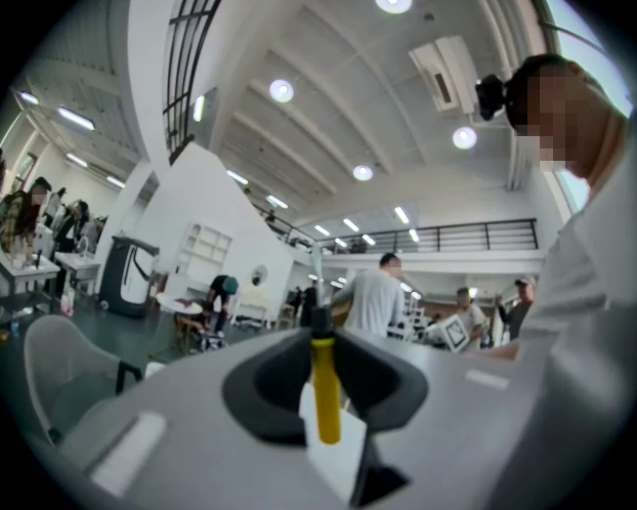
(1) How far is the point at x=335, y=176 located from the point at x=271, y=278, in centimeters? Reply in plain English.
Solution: The actual distance between the point at x=335, y=176 and the point at x=271, y=278 is close to 498 cm.
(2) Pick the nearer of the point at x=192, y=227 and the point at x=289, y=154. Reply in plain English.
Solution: Looking at the point at x=192, y=227 and the point at x=289, y=154, the camera sits closer to the point at x=192, y=227.
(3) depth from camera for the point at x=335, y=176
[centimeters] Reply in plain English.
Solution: The distance between the lens and the point at x=335, y=176 is 623 cm.
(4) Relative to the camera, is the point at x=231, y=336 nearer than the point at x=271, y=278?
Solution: yep
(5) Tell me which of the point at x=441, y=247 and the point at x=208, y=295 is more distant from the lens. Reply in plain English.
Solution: Of the point at x=441, y=247 and the point at x=208, y=295, the one sitting further away is the point at x=441, y=247.
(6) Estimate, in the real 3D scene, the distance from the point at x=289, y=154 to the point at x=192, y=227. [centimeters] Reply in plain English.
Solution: The point at x=289, y=154 and the point at x=192, y=227 sit about 448 cm from each other.
